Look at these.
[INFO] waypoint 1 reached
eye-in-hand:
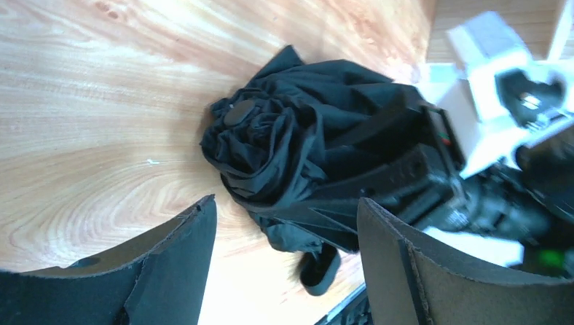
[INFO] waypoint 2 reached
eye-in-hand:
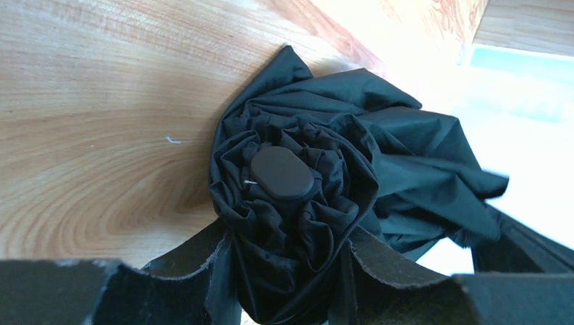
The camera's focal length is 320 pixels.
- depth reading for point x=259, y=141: 12.6 centimeters
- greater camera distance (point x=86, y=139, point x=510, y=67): point x=510, y=67
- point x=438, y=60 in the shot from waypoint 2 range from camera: 40.2 centimeters
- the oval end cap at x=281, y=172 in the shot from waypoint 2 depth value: 10.8 centimeters
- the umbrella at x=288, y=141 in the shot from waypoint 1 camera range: 19.0 centimeters
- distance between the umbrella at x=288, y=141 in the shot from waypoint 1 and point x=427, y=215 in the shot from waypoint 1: 9.1 centimeters
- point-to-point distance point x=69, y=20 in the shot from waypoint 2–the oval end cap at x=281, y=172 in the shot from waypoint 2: 7.1 centimeters
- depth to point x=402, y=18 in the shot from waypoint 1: 48.6 centimeters
